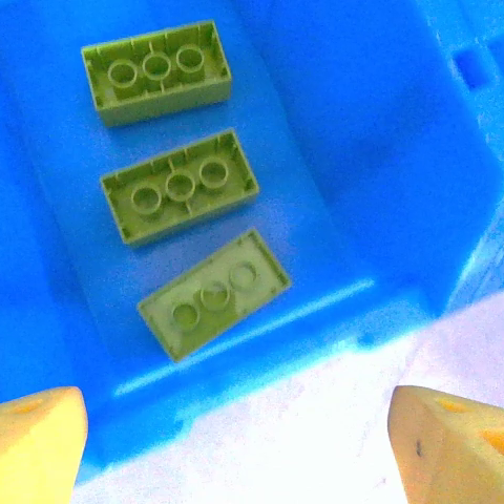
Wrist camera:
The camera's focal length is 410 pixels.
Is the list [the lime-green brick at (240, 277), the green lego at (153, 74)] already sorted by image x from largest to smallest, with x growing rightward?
yes
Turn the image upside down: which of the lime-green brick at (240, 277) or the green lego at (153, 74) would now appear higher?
the lime-green brick
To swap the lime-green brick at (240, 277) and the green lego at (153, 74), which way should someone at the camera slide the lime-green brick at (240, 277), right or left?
left
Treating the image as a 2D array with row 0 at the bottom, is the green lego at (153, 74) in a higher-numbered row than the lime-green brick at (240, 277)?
yes
